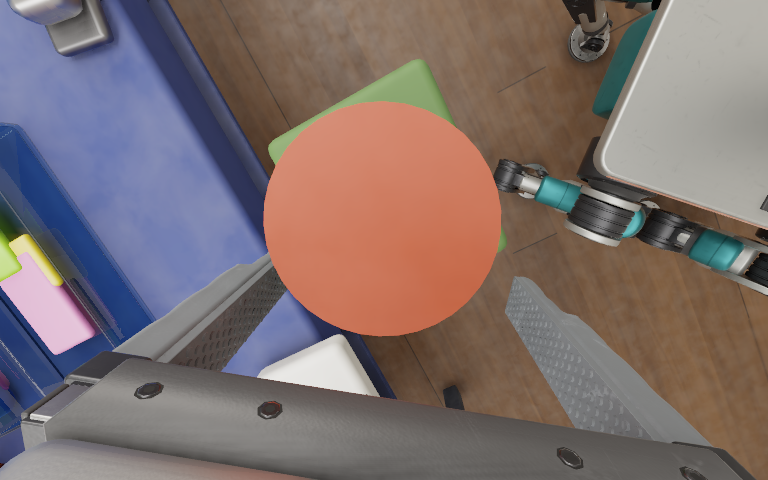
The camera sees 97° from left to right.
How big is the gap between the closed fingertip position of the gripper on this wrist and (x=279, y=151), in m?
0.116

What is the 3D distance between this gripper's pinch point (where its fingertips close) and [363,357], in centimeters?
21.0

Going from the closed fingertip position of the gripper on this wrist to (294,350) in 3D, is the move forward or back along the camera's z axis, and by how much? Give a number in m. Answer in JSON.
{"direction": "forward", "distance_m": 0.110}

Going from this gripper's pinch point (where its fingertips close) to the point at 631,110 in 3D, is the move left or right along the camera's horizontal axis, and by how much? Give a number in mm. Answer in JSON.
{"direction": "right", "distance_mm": 330}

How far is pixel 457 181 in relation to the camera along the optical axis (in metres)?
0.119

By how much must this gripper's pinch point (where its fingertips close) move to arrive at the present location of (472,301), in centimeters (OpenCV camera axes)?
(26.8, 17.2, 87.5)

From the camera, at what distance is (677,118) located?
18.57 inches

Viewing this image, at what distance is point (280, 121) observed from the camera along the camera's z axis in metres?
0.985

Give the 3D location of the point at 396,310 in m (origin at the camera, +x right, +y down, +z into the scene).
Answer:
(0.005, 0.027, 0.131)

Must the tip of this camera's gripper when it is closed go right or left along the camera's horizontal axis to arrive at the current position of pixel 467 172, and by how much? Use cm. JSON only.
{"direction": "right", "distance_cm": 1.8}

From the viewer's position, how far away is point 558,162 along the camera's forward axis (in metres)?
0.977

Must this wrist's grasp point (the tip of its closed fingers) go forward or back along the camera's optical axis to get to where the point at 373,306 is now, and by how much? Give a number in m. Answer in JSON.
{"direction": "back", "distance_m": 0.076}

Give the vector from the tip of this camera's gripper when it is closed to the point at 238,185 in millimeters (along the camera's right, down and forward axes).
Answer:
(-141, -71, 98)

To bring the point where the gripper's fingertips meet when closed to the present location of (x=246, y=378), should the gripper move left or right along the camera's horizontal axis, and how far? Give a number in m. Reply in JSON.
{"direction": "left", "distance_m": 0.041}

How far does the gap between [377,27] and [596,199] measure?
71.4 centimetres

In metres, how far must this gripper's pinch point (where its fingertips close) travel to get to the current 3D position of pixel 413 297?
0.078

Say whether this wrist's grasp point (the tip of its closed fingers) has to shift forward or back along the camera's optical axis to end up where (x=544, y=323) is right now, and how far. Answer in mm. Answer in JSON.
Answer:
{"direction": "back", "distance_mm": 52}

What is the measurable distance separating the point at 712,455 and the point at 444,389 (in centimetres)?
117.5

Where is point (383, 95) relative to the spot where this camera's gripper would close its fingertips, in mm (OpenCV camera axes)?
(-12, -114, 9)

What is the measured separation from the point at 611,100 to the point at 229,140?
565 mm
